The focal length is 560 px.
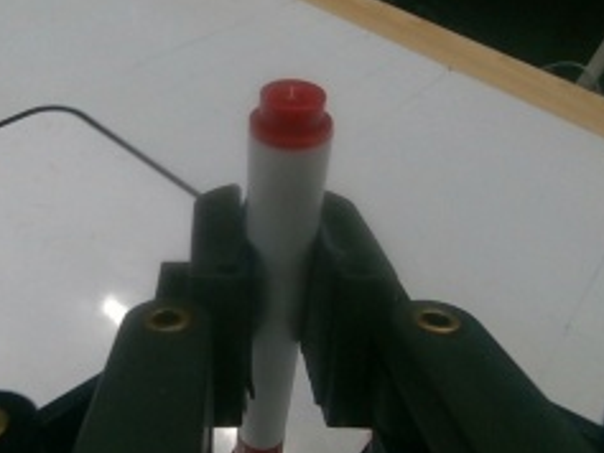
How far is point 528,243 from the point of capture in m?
0.255

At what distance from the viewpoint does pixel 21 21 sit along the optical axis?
1.007 ft

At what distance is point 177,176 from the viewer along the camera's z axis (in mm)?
238

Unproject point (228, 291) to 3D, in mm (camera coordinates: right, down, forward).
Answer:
(-10, 9, 76)

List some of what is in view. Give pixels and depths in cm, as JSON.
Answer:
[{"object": "red cap", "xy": [291, 115], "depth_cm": 7.6}]

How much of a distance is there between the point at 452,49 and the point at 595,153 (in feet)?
0.473

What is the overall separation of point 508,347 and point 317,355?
146mm

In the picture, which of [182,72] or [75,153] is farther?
[182,72]

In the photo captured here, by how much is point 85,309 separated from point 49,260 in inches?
1.02

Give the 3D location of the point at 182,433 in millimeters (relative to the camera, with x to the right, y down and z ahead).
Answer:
(-12, 20, 53)

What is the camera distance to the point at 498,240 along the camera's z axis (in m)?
0.252

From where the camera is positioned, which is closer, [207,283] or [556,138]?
[207,283]

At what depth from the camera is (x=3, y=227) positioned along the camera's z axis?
19.4 centimetres

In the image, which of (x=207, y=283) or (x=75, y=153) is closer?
(x=207, y=283)

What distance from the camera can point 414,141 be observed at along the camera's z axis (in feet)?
0.963

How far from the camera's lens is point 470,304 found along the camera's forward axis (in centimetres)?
22.1

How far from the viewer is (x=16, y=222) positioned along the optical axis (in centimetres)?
19.7

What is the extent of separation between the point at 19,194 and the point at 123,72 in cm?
10.9
